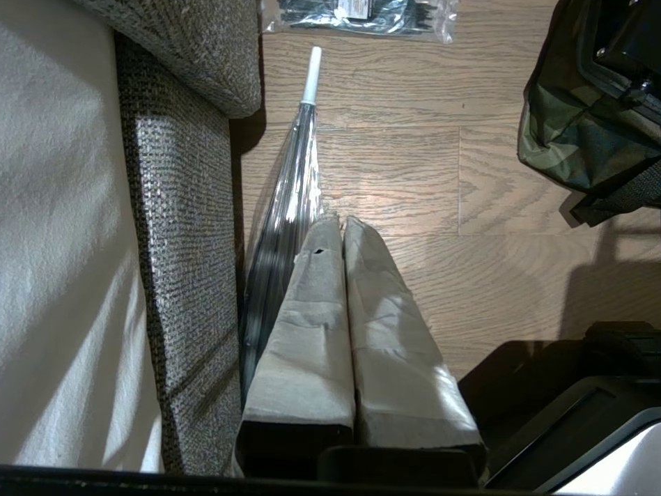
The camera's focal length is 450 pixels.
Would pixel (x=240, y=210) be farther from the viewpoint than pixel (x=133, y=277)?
Yes

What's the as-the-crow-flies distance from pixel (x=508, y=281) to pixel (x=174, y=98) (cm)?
45.3

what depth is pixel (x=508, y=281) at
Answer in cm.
57.0

